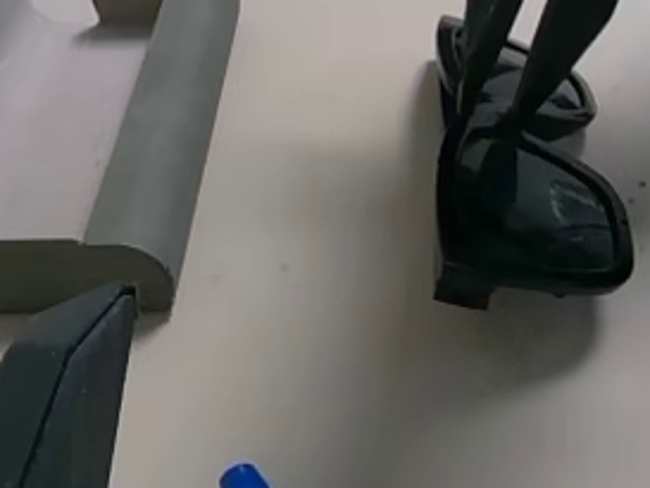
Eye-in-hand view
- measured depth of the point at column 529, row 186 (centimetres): 27
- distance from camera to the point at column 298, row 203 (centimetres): 30
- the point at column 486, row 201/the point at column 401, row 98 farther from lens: point at column 401, row 98
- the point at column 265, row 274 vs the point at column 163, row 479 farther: point at column 265, row 274
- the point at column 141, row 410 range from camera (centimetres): 25
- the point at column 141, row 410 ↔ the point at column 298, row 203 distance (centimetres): 9
